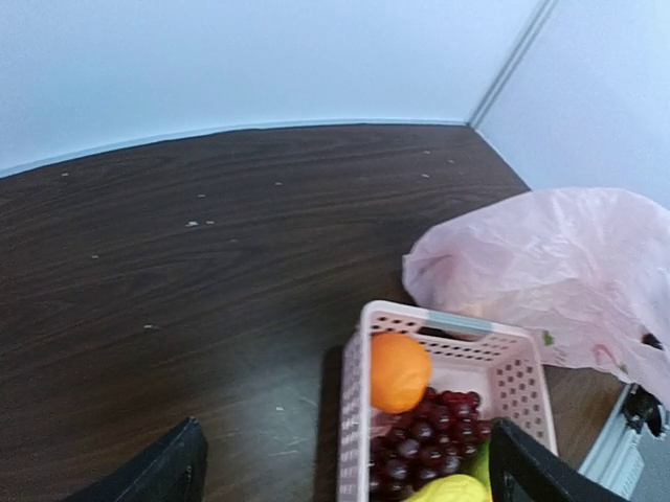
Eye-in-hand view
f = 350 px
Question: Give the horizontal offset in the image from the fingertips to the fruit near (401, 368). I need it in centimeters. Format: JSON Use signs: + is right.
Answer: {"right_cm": 4.7}

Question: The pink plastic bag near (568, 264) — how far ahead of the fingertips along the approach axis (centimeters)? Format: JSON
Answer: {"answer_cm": 19.6}

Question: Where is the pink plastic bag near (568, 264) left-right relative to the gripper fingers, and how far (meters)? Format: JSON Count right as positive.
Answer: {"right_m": 0.207}

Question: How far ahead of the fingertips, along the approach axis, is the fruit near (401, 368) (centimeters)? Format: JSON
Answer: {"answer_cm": 16.5}

